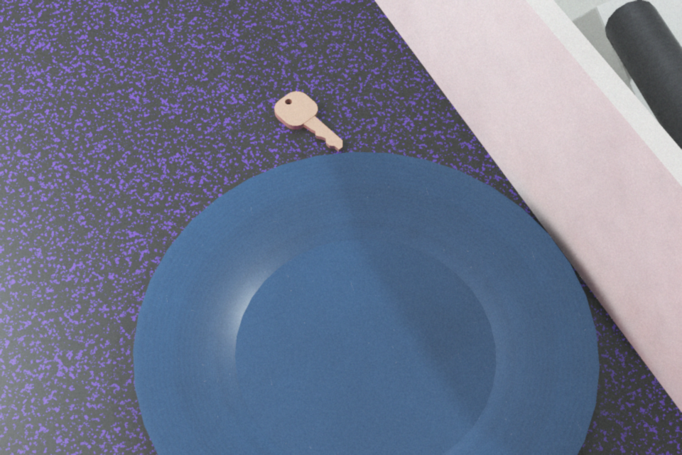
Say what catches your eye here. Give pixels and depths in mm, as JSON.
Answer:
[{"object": "plate", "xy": [365, 320], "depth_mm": 548}]

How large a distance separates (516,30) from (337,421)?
0.644ft

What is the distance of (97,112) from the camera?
618 millimetres

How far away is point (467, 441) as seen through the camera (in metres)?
0.515

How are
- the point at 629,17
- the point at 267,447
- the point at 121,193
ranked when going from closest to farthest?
the point at 267,447 → the point at 629,17 → the point at 121,193

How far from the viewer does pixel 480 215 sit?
570mm

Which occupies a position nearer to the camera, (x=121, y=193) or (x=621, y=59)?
(x=621, y=59)

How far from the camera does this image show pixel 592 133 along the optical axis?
497 millimetres

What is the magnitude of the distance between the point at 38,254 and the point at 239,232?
10.1 centimetres

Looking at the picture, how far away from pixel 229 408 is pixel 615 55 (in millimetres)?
259

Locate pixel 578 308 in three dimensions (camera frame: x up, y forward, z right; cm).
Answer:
(-3.8, 54.1, 11.3)

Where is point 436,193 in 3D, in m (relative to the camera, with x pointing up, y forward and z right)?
(0.017, 0.577, 0.048)

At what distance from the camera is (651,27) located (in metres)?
0.542

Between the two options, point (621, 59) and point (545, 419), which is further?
point (621, 59)

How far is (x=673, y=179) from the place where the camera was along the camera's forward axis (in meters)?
0.454

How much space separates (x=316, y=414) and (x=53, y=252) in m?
0.159

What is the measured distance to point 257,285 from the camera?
0.557 metres

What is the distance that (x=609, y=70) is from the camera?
1.579 feet
